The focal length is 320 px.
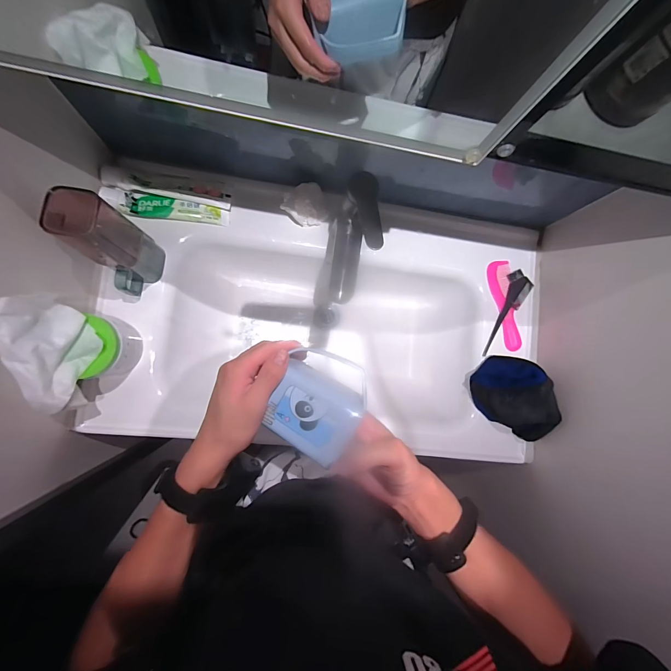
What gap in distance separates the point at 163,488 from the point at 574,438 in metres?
0.625

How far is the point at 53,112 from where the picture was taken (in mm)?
432

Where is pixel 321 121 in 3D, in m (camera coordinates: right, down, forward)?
(-0.027, -0.415, 0.628)

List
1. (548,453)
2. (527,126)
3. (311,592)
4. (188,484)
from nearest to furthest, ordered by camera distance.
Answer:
(527,126)
(188,484)
(311,592)
(548,453)

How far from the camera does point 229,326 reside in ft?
2.200

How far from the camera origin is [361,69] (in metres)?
0.581

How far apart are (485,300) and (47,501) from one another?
80.4 centimetres

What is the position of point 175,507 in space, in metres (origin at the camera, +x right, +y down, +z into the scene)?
(-0.150, 0.162, 0.305)

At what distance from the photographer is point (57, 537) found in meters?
0.501

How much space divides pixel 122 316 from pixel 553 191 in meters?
0.762

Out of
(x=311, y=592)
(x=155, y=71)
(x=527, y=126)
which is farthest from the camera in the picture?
(x=155, y=71)

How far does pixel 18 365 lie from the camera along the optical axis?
38.1cm

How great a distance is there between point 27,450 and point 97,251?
0.940 ft

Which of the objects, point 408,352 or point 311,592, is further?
point 408,352

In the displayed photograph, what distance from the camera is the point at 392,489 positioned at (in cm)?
30.3

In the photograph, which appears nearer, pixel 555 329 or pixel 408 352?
pixel 555 329

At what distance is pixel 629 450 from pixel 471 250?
0.414 metres

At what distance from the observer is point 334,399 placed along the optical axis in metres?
0.319

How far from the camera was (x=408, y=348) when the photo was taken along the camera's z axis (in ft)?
2.385

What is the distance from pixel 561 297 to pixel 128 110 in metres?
0.771

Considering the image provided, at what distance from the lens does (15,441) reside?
420 millimetres

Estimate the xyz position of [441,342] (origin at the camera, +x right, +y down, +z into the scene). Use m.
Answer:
(0.229, 0.015, 0.699)

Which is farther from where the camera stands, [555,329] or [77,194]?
[555,329]
